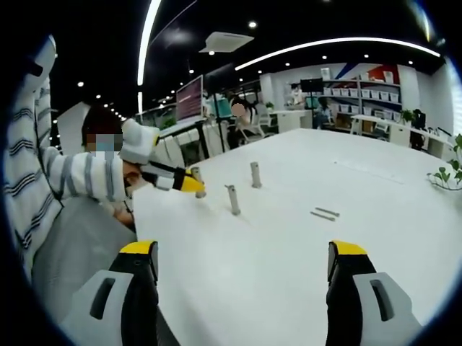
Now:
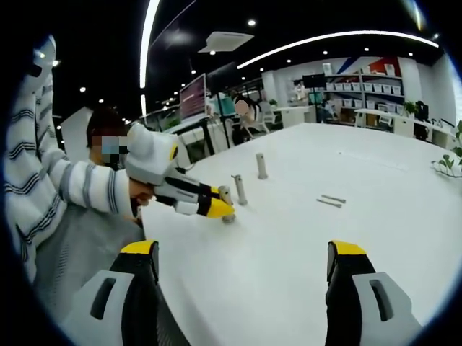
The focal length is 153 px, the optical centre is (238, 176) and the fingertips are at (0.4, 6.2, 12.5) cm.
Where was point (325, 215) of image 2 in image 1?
[319, 228]
